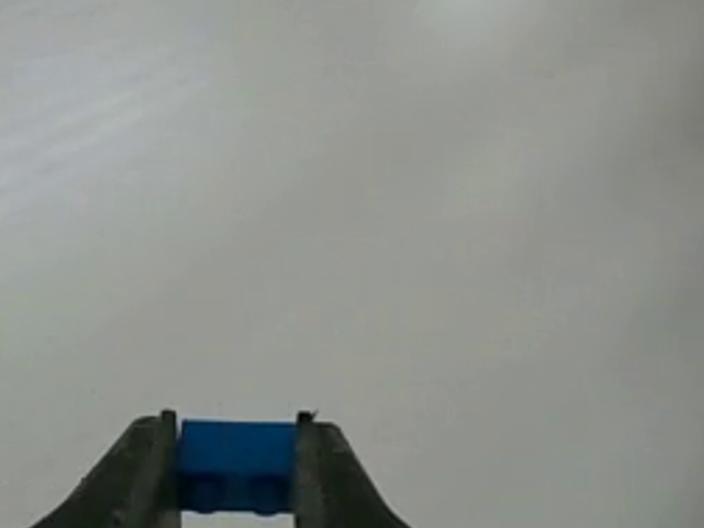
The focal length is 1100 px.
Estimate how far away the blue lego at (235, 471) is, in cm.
15.3
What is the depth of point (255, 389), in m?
0.242
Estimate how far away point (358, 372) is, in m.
0.268
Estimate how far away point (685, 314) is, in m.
0.402
